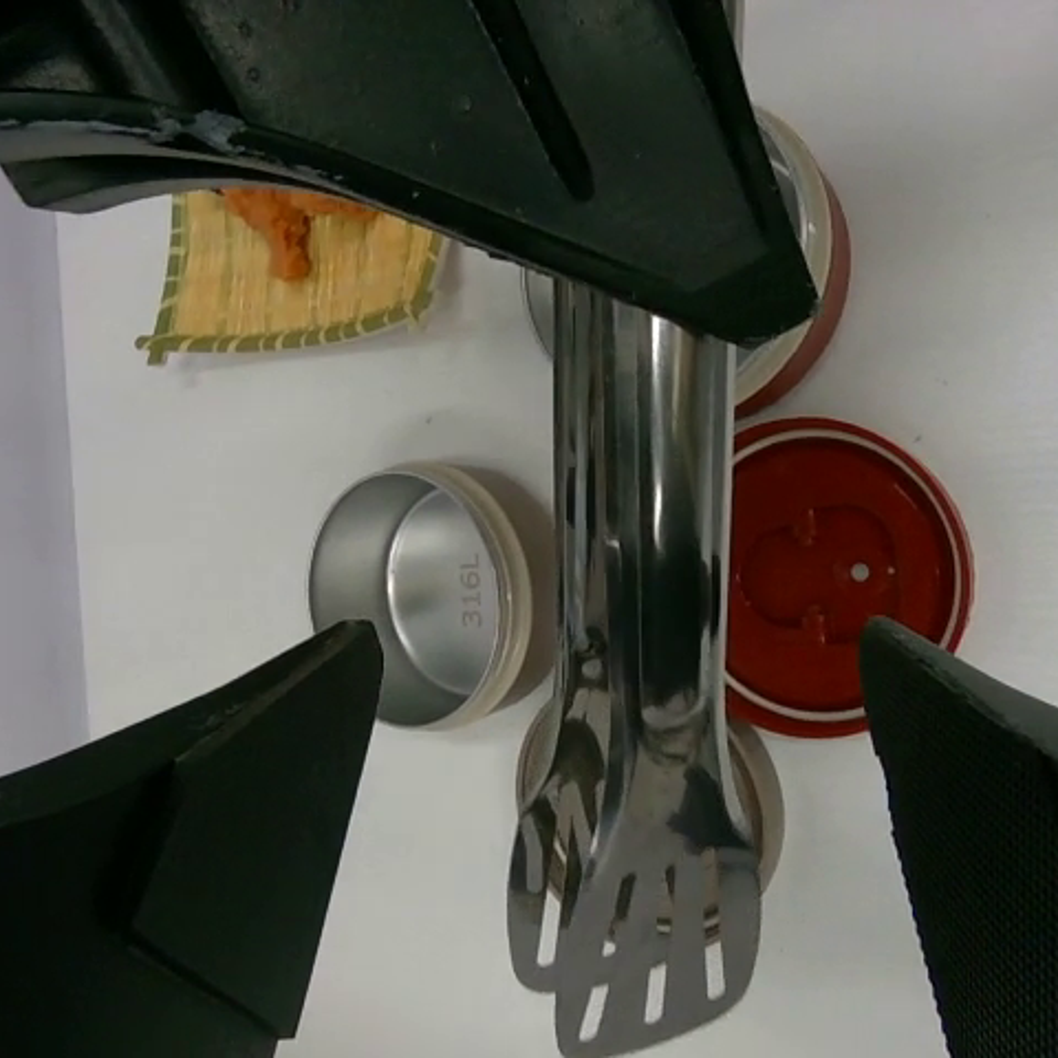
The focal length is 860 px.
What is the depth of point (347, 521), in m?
0.40
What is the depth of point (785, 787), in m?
0.34
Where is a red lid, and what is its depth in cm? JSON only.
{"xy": [847, 534], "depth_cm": 31.3}
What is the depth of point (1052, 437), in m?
0.28
